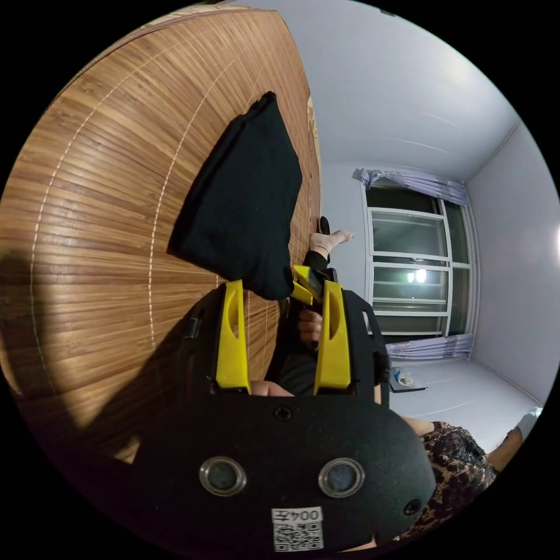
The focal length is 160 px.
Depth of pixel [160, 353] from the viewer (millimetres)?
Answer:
The depth is 93 millimetres.
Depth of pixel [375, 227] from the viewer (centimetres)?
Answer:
Depth: 238.1 centimetres.
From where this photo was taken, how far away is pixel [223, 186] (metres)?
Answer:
It's 0.129 metres away.
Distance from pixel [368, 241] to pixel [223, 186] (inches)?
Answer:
About 104.3 inches.
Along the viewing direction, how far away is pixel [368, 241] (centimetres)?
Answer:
Looks like 231.0 centimetres.
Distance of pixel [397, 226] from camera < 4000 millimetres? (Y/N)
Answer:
Y
